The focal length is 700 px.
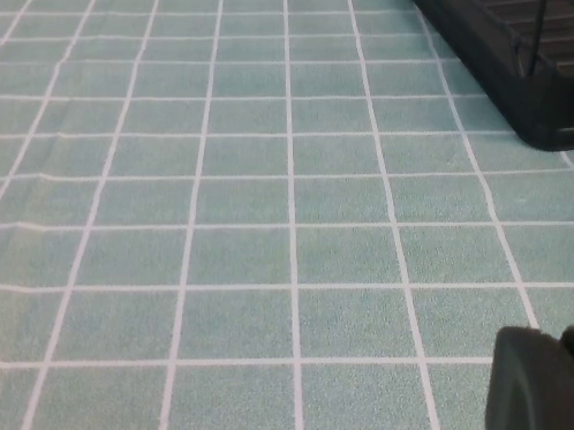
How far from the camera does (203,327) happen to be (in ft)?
0.941

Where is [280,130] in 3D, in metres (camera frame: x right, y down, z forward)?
(-0.004, -0.048, 0.400)

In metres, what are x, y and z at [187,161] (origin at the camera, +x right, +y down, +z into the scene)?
(-0.054, -0.029, 0.381)

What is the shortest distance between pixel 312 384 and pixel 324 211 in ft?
0.342

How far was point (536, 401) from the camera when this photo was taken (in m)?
0.087

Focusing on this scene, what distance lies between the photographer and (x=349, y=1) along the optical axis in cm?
53.1

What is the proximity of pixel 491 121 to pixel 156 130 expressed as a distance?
0.190m

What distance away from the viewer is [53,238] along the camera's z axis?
1.108ft

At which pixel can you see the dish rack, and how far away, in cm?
(563, 72), 37.3 cm

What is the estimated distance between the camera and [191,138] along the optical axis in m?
0.398

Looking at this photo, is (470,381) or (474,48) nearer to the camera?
(470,381)

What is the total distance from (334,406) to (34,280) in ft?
0.494

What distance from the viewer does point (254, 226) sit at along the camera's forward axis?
0.336 metres

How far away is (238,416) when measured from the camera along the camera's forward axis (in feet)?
0.827

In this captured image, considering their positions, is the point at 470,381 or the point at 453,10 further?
the point at 453,10

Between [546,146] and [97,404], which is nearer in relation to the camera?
[97,404]

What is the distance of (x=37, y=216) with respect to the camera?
351 mm

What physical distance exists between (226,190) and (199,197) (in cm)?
1.4
